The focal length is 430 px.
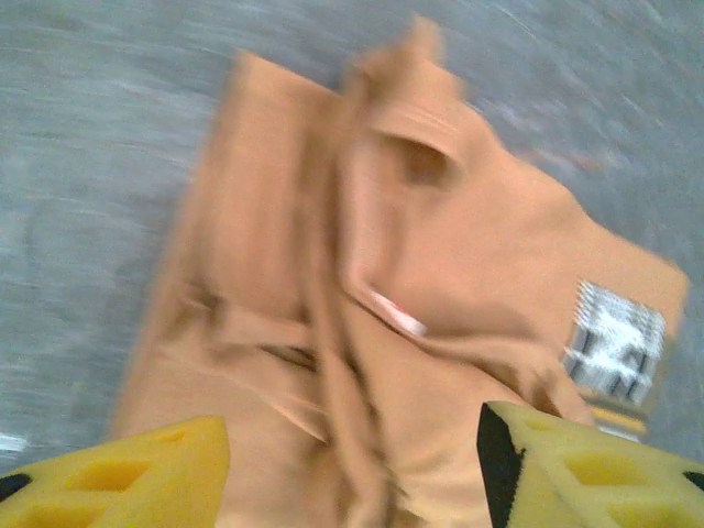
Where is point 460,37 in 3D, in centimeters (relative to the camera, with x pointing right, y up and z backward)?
(5.8, 11.6, -21.9)

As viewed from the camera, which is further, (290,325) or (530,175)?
(530,175)

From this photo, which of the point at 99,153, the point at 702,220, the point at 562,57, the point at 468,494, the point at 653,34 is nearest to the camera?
the point at 99,153

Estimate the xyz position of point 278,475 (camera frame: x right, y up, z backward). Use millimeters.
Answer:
(-32, -99, -203)

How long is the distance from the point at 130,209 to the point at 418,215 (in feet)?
0.406

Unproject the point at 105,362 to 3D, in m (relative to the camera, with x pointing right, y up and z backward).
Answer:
(-0.099, -0.040, -0.177)

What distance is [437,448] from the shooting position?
0.601ft

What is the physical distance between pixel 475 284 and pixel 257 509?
0.489 ft

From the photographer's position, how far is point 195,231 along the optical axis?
0.603 ft

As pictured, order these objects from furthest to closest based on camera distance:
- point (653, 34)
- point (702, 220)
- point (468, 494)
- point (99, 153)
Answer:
1. point (702, 220)
2. point (653, 34)
3. point (468, 494)
4. point (99, 153)

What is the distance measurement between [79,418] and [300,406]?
91mm

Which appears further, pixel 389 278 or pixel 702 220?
pixel 702 220

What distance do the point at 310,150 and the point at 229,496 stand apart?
160 mm

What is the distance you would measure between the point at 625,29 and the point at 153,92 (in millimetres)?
271

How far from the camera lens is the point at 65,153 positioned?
16.4cm

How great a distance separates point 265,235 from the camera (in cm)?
18.7

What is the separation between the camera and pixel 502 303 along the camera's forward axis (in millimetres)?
218

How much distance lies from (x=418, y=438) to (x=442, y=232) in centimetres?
9.3

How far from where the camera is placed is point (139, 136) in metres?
0.172

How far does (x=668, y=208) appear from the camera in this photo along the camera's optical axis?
0.952 ft

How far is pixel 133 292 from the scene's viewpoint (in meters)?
0.178

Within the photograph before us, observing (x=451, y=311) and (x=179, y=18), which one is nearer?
(x=179, y=18)

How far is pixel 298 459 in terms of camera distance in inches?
8.06
